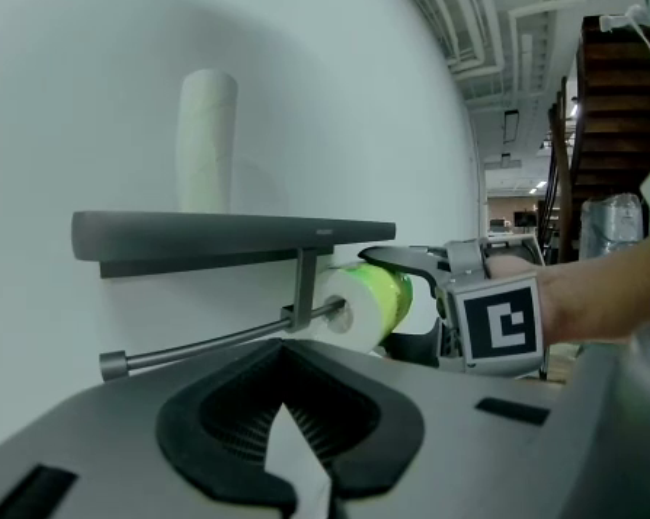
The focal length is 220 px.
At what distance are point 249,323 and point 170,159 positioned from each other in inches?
7.32

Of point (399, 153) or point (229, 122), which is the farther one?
point (399, 153)

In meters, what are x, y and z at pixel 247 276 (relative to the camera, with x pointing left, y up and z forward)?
(0.080, -0.019, 0.222)

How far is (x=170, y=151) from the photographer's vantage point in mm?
143

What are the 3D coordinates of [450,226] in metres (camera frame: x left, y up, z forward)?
(-0.596, 0.147, 0.998)

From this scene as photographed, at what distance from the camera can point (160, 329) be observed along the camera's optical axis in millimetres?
157

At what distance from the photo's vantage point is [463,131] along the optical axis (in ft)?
5.051

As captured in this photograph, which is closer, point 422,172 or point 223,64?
point 223,64

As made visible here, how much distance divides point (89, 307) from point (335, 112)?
1.275ft

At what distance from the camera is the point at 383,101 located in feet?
1.388

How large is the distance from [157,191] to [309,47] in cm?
31.0

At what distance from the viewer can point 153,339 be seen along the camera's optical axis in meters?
0.153

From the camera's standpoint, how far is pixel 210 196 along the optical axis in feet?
0.381

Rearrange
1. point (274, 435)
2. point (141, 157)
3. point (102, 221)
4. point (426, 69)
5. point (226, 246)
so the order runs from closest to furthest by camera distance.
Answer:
1. point (102, 221)
2. point (226, 246)
3. point (141, 157)
4. point (274, 435)
5. point (426, 69)

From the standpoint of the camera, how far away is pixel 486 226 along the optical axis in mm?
2598

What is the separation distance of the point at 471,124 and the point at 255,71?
117.19 inches

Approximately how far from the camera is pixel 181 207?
4.48 inches
